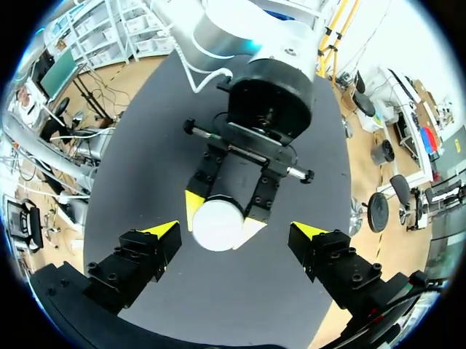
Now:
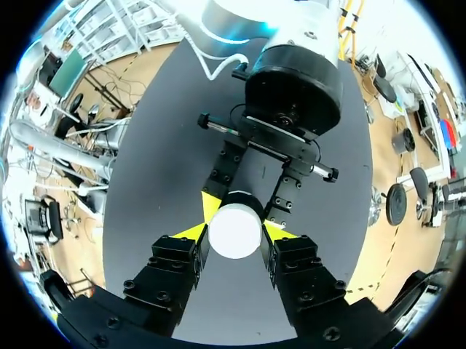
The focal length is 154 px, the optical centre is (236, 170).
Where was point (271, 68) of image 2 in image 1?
[252, 77]
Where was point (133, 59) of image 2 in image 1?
[121, 68]
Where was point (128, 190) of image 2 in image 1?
[110, 197]
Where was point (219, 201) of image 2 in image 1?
[202, 199]
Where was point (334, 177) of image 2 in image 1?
[310, 178]
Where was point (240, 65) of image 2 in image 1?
[225, 78]
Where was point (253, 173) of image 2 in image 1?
[233, 182]
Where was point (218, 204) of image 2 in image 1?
[201, 202]
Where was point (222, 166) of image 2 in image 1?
[205, 166]
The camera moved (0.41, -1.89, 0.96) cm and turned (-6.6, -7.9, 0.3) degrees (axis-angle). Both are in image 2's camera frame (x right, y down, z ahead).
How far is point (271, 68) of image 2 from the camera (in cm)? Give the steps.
In image 1: (252, 77)
Lens distortion: too large to triangulate
Depth ~ 6.8 cm
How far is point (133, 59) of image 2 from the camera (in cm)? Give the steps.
In image 1: (121, 68)
Lens distortion: too large to triangulate
Depth ~ 152.0 cm
